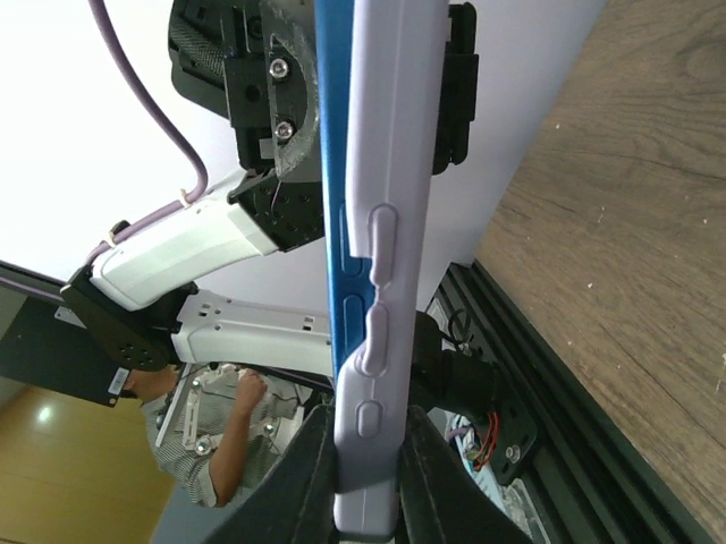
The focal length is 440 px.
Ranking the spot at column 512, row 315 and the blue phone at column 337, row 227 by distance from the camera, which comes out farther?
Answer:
spot at column 512, row 315
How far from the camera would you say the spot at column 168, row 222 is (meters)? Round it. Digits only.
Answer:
0.34
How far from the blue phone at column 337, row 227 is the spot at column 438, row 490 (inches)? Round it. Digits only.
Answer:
2
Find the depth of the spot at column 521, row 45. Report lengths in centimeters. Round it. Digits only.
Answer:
63
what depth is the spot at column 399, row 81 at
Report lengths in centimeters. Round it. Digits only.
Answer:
6
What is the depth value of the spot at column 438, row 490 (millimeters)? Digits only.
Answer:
65
